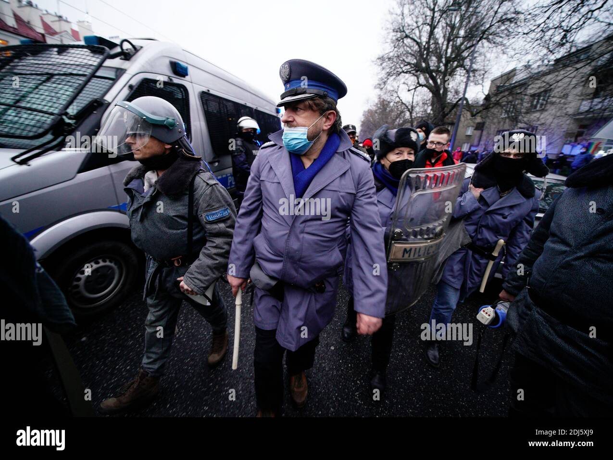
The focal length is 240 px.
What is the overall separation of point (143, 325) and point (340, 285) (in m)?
2.63

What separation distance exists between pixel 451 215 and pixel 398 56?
24762 mm

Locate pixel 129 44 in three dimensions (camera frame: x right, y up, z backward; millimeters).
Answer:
(-1970, 2067, -2673)

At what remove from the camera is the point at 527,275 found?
171 centimetres

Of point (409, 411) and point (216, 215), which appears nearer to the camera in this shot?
point (216, 215)

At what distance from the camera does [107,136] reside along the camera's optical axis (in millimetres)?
2180

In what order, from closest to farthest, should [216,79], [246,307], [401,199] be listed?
[401,199] < [246,307] < [216,79]

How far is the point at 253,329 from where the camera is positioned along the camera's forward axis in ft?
8.38

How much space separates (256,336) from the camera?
1548 mm

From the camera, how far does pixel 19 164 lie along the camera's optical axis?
190cm

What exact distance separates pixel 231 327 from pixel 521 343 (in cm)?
245

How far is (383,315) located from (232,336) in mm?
1818

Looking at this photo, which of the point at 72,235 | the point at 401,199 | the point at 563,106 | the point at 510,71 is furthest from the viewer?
the point at 510,71

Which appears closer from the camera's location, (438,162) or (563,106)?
(438,162)

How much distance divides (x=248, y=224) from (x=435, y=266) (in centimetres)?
146

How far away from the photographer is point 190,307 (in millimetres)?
2879

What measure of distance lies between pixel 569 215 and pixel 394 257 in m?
0.92

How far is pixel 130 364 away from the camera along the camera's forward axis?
6.90ft

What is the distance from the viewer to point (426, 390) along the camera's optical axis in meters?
2.10

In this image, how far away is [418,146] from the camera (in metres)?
1.88

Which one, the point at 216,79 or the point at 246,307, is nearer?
the point at 246,307

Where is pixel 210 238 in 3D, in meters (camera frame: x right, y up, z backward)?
(-0.65, -0.06, -1.63)

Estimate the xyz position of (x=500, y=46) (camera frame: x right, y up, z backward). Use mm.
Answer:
(11746, 11081, -14615)
